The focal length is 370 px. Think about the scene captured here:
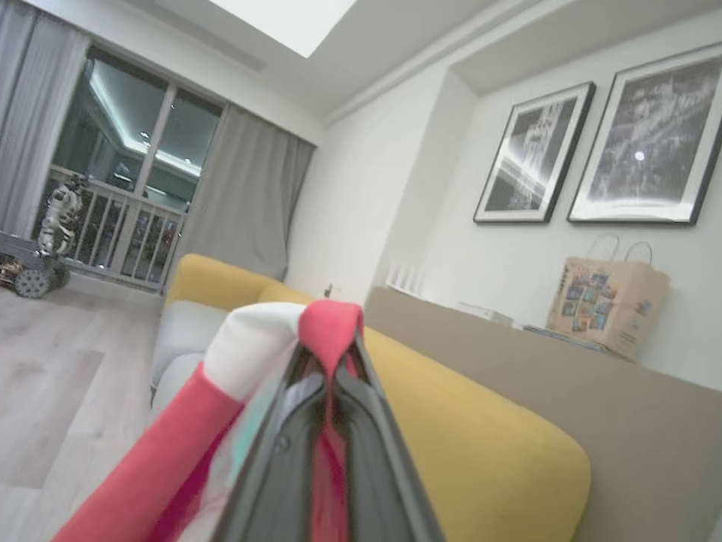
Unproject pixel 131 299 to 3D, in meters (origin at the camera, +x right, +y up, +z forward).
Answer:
(-2.161, -0.279, 3.380)

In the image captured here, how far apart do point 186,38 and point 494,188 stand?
3053mm

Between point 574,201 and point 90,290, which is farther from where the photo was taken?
point 90,290

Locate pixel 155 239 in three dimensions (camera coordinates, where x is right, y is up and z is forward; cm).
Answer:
(-202.7, 31.1, 356.6)

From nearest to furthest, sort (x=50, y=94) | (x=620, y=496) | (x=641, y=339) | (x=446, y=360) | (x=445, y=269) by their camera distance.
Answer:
1. (x=620, y=496)
2. (x=641, y=339)
3. (x=446, y=360)
4. (x=445, y=269)
5. (x=50, y=94)

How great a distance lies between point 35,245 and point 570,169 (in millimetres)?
3442

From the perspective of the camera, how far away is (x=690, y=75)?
1.40 metres

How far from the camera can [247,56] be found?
10.755ft

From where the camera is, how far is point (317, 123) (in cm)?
388.0

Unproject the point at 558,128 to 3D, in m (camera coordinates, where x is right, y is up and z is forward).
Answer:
(0.918, 0.664, 1.835)

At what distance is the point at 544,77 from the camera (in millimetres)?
2029

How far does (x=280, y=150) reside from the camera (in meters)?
3.71

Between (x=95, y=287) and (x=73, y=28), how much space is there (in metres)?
2.21

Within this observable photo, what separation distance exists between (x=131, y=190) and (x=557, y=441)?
12.668 ft

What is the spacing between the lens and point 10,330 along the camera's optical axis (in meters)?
1.92

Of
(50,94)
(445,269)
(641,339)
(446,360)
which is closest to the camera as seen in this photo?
(641,339)

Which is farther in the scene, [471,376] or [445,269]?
[445,269]

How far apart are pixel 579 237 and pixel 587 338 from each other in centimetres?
51.2

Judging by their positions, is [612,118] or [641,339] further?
[612,118]

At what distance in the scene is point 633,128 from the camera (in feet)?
5.02

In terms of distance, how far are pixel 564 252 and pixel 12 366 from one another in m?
2.46

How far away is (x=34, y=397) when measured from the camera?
141.0 centimetres

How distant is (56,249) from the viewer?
2688 millimetres
